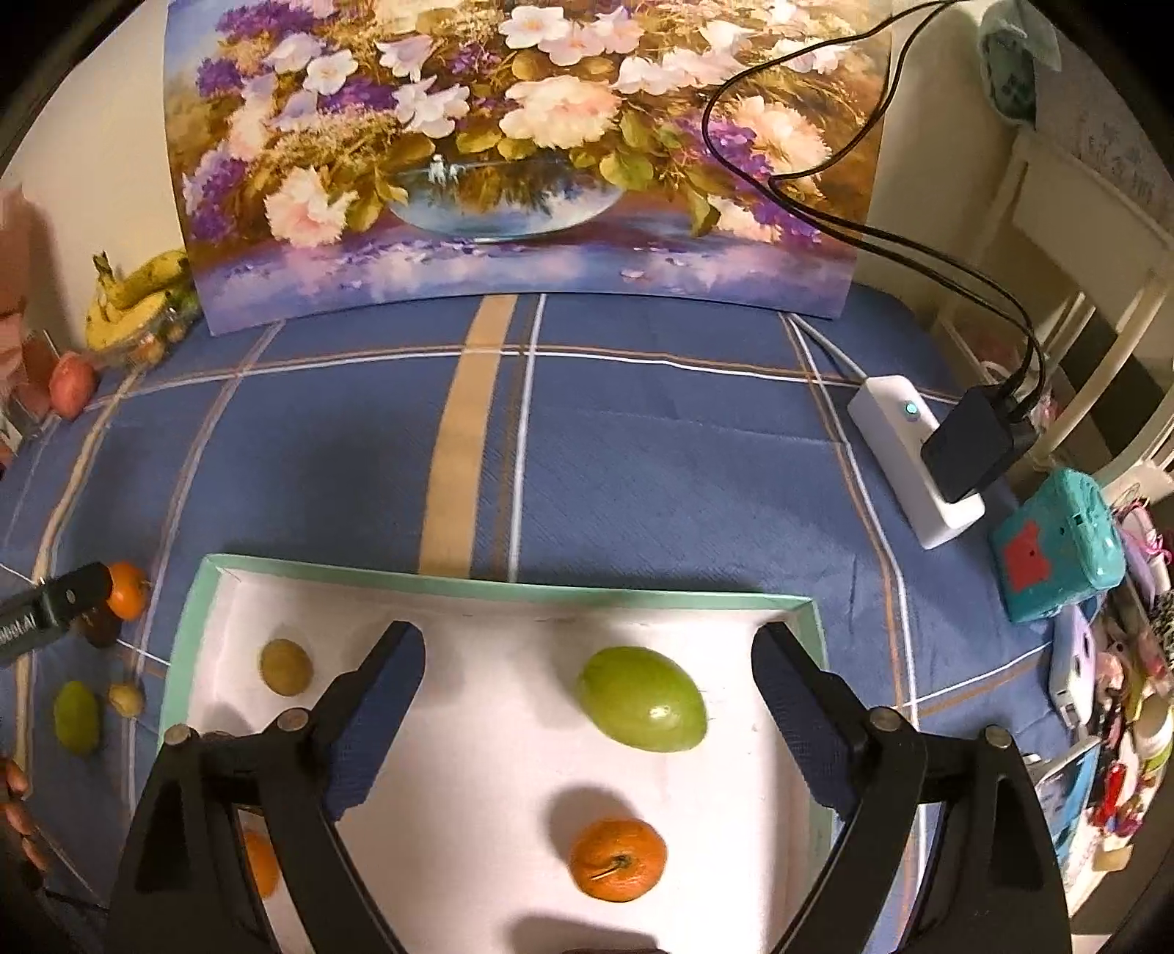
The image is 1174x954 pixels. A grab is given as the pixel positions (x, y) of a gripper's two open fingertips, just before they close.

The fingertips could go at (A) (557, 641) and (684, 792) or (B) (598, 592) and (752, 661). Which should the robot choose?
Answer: A

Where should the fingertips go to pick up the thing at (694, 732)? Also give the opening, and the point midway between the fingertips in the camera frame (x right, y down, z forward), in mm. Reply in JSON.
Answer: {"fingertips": [[608, 768], [671, 643]], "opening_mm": 58, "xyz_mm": [22, 80, 165]}

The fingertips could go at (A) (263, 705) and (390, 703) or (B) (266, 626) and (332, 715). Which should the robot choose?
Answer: B

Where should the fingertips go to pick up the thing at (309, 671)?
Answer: [[282, 719], [306, 625]]

